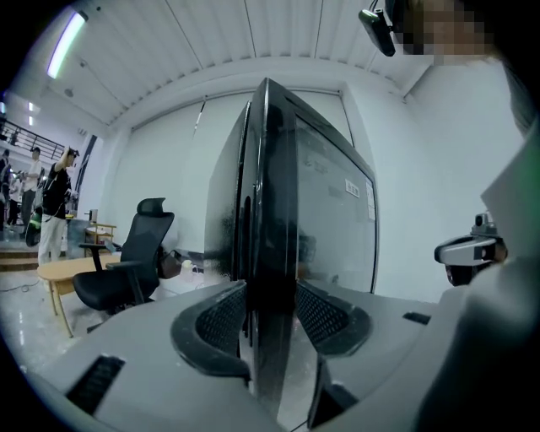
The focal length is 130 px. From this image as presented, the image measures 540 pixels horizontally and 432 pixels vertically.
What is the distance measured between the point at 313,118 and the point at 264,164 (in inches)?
3.98

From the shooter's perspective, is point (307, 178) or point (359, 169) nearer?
point (307, 178)

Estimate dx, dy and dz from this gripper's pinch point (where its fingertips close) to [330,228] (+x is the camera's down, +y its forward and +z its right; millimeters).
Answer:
(-40, 25, 59)

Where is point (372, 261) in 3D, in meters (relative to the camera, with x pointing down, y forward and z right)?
(0.095, 0.214, 0.210)

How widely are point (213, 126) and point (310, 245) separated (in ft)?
5.433

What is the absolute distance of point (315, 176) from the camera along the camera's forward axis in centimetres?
12.6

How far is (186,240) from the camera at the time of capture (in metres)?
1.097

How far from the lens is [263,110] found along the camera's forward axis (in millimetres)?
100

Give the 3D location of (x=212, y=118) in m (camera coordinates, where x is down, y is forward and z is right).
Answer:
(-1.163, 1.214, -0.696)

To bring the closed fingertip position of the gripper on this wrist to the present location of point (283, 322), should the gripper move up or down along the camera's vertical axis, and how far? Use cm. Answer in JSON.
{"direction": "down", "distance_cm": 4.3}

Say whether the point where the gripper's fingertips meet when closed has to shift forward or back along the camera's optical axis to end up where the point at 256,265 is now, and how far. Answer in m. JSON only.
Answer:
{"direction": "back", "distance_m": 0.021}

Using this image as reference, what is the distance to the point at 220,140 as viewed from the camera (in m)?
1.167

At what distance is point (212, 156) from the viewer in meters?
1.156

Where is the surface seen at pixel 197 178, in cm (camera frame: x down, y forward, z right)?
(-38.0, 114.7, -73.1)

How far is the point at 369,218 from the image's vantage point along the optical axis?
202 millimetres

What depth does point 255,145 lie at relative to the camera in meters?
0.102

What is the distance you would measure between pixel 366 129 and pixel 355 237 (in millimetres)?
1313

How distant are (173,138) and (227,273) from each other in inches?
76.69

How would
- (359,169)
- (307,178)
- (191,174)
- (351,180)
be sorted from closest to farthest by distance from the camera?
(307,178) < (351,180) < (359,169) < (191,174)

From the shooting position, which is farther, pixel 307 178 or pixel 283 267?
pixel 307 178

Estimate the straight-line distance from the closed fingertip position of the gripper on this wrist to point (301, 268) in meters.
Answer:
0.022

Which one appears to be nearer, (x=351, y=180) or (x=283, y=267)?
(x=283, y=267)

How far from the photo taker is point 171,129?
1.266m

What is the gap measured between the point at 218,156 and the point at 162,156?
0.858 meters

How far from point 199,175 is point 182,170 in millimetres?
255

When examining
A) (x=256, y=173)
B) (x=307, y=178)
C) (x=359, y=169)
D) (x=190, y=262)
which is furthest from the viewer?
(x=190, y=262)

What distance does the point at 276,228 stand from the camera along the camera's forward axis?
0.098 m
